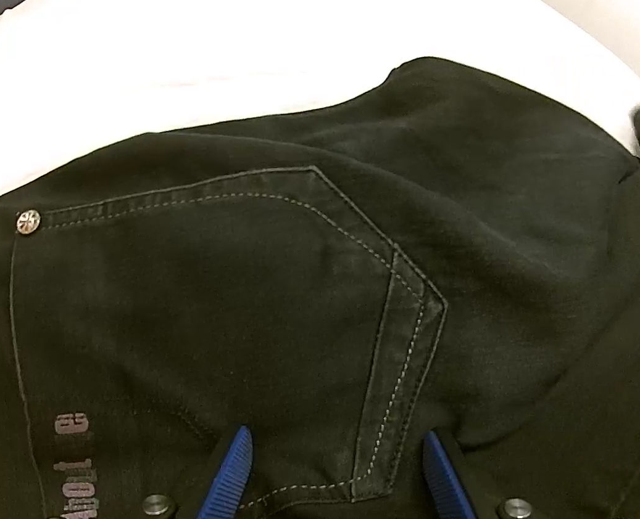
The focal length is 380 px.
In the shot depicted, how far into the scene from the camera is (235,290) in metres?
0.143

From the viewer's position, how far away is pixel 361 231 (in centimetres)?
15.0

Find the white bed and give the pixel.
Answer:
(276, 20)

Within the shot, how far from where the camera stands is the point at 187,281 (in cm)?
14.4

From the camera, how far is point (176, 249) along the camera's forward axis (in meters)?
0.147

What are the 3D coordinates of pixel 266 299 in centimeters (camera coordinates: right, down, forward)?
(-2.0, 1.5, 14.2)

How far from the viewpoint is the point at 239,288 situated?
14.3cm

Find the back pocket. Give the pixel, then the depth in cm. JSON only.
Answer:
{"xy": [227, 304], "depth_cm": 14.2}

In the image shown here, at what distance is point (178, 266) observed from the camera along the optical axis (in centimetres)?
14.6

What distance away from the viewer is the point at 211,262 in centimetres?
14.5

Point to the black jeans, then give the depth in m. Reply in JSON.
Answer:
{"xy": [276, 304], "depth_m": 0.141}

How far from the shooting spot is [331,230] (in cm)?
15.1
